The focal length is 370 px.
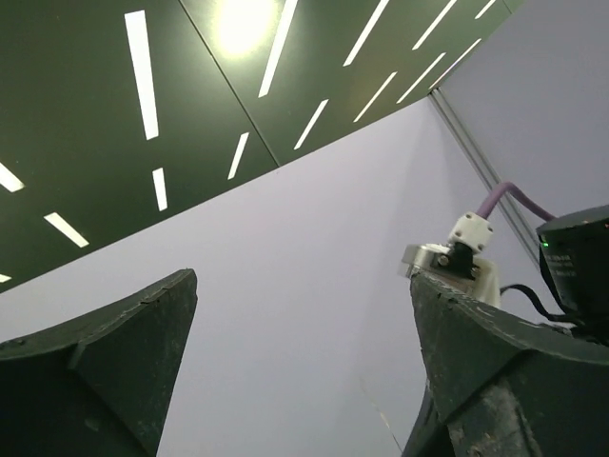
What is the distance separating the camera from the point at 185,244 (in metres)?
0.741

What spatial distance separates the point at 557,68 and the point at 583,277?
29.14 inches

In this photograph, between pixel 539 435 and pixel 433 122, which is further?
pixel 433 122

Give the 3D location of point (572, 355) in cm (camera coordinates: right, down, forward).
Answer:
(4.8, 2.2, 6.6)

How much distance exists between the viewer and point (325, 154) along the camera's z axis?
88.2 centimetres

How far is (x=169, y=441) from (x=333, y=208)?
1.838 ft

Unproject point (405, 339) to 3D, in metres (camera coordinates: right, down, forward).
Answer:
(0.223, 0.240, 0.826)

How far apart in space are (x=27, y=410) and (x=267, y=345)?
0.703 metres

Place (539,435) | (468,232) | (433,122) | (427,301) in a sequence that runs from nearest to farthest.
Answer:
(539,435), (427,301), (468,232), (433,122)

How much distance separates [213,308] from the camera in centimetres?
72.6

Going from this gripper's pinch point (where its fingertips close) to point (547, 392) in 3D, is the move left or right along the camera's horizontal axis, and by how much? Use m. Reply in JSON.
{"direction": "right", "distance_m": 0.044}

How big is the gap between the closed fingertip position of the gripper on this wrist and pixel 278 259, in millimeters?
643

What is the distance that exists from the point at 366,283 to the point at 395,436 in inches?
12.67

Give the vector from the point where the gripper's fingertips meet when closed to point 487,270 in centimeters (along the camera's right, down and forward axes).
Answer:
(10.5, 0.3, 6.0)

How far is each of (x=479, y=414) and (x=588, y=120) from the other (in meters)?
0.886

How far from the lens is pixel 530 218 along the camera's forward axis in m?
0.948

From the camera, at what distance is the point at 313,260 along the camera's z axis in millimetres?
810

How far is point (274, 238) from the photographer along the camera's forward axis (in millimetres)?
797

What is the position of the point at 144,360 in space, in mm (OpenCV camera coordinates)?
(-46, 36, 104)

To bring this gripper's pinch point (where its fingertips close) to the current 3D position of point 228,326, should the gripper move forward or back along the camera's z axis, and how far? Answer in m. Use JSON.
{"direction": "forward", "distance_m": 0.577}

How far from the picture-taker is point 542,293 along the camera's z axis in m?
0.968

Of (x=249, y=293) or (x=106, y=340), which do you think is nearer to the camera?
(x=106, y=340)

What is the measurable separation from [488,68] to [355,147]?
35.9cm

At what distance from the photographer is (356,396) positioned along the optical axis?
2.500 ft

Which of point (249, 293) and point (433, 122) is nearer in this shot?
point (249, 293)

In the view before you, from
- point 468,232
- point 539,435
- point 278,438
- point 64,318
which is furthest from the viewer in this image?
point 278,438

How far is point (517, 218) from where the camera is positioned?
0.972 meters
